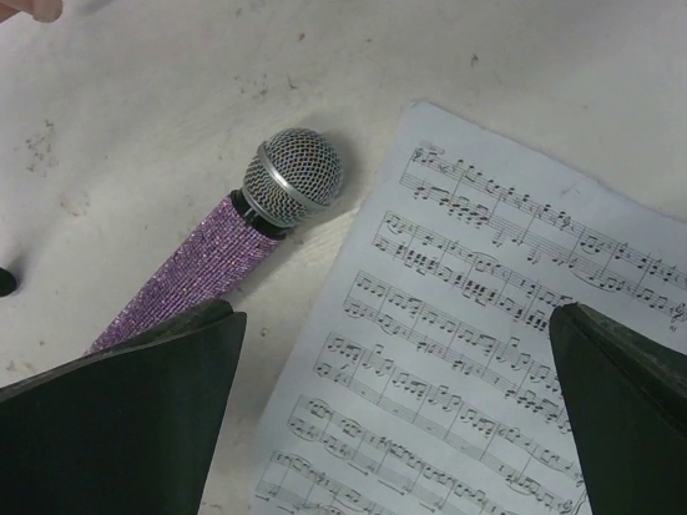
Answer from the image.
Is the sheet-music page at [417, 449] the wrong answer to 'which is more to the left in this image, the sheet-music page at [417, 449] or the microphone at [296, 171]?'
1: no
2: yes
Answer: 2
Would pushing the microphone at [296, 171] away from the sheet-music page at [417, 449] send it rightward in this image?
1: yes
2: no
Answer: 2
